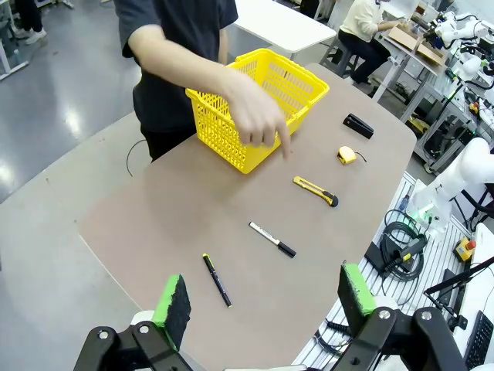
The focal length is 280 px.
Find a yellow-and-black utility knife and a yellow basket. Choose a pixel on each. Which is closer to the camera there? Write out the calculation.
Yellow-and-black utility knife: at (316, 191), depth ≈ 78.4 cm
Yellow basket: at (218, 126), depth ≈ 65.8 cm
Depths: 65.8 < 78.4
Answer: yellow basket
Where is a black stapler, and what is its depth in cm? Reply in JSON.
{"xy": [359, 126], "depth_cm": 96.7}
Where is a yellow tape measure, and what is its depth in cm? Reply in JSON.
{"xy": [346, 154], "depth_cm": 87.7}
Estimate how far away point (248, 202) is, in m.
0.72
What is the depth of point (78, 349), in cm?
110.3
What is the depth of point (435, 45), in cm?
163.4
